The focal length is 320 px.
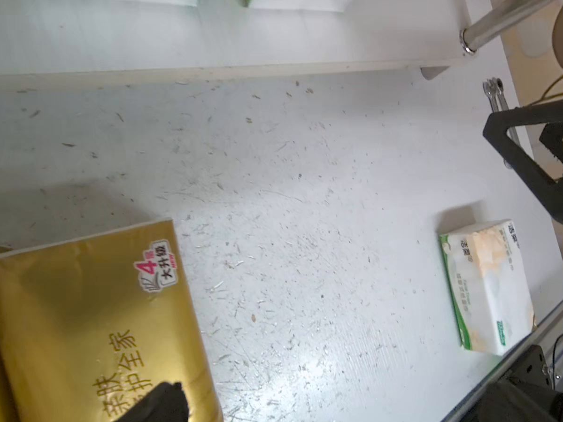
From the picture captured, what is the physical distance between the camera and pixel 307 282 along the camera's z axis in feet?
0.971

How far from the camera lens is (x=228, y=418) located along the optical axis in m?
0.254

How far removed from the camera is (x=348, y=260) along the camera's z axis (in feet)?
1.035

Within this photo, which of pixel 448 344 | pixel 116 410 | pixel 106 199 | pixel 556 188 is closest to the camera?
pixel 556 188

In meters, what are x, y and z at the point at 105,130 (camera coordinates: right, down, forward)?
(-0.125, -0.054, 0.258)

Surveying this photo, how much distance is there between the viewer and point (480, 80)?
0.451 metres

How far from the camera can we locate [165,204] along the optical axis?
0.264 m

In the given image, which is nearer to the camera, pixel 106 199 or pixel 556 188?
pixel 556 188

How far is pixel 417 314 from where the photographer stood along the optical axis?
0.338 metres

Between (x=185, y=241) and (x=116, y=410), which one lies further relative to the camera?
(x=185, y=241)

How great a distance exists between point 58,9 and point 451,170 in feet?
1.334

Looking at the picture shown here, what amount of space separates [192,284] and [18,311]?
0.356ft

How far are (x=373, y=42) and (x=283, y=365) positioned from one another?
0.934 feet

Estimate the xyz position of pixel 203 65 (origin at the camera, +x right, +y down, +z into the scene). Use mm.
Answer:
(-49, -90, 223)

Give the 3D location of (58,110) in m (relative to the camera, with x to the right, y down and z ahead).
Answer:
(-0.150, -0.064, 0.250)

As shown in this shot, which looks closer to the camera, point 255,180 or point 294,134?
point 255,180

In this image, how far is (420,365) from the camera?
329 millimetres

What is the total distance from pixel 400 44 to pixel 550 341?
0.481m

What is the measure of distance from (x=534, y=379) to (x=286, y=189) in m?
0.436

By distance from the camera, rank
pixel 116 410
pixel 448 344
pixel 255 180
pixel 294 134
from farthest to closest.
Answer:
1. pixel 448 344
2. pixel 294 134
3. pixel 255 180
4. pixel 116 410

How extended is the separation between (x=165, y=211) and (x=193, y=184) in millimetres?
30

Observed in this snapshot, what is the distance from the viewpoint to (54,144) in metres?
0.246

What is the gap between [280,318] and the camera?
28.2 centimetres
